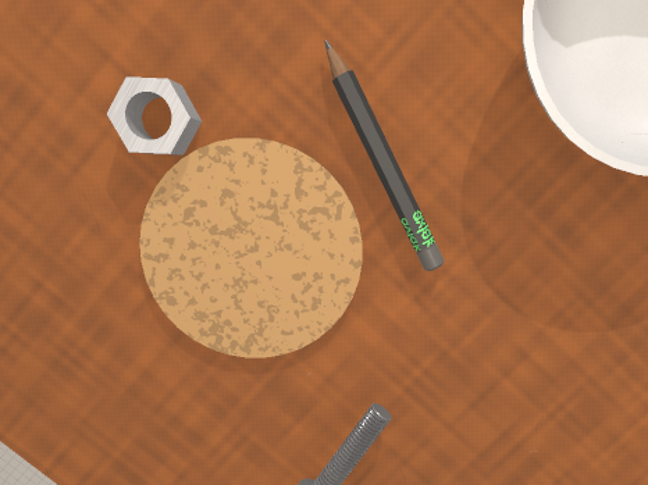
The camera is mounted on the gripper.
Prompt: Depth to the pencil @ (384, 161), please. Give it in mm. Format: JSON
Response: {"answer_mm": 183}

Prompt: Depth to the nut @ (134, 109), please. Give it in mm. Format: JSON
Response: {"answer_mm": 188}

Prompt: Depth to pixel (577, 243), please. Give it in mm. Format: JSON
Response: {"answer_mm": 190}

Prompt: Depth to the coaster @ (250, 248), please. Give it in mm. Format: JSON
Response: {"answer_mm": 196}

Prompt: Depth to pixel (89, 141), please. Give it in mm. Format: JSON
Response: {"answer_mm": 199}

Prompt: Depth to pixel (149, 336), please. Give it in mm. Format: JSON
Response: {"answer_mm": 208}

